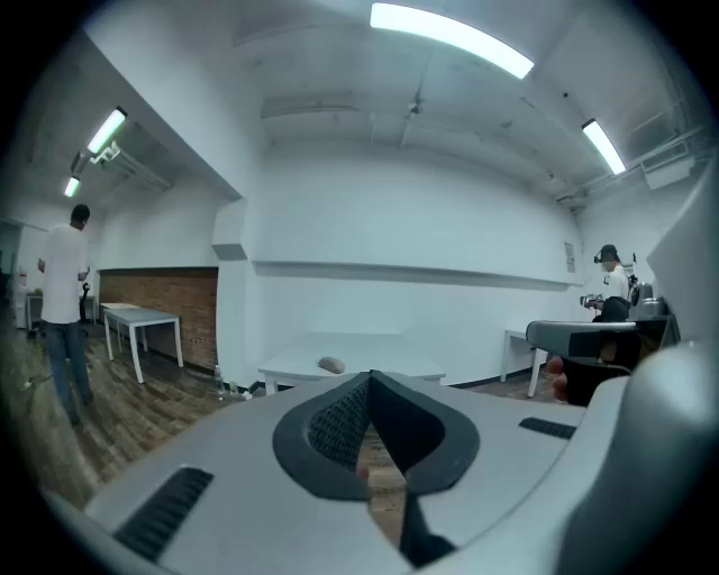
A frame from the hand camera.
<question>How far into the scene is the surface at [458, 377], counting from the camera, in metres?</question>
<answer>1.833 m</answer>
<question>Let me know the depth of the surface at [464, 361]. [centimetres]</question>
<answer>184.5 cm</answer>
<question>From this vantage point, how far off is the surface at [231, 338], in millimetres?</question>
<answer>1558 mm</answer>
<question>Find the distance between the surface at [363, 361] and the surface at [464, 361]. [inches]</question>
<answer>61.9 in</answer>
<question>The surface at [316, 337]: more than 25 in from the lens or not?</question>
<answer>Yes</answer>
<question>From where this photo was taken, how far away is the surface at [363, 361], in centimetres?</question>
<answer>102.8 cm</answer>
